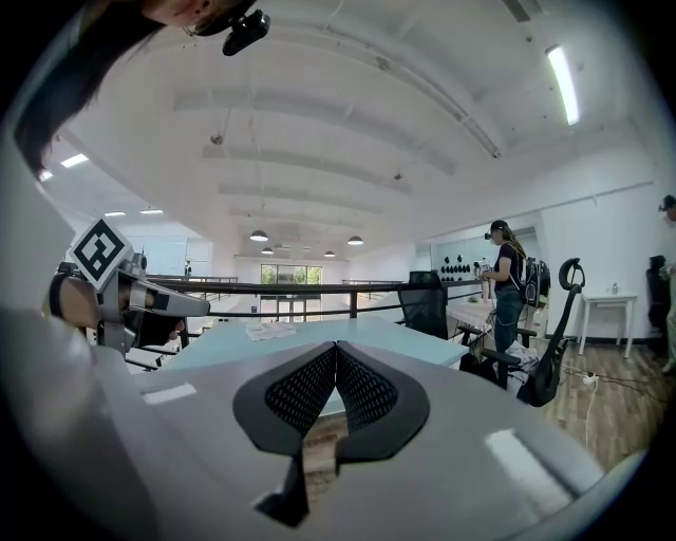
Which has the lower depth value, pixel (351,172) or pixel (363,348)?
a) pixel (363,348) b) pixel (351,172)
a)
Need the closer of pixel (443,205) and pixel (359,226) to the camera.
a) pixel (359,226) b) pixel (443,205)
b)
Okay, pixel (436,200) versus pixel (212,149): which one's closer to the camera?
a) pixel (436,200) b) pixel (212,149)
b)
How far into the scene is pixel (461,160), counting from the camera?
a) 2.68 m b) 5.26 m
a)
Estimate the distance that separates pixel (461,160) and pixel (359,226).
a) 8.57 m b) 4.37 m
b)
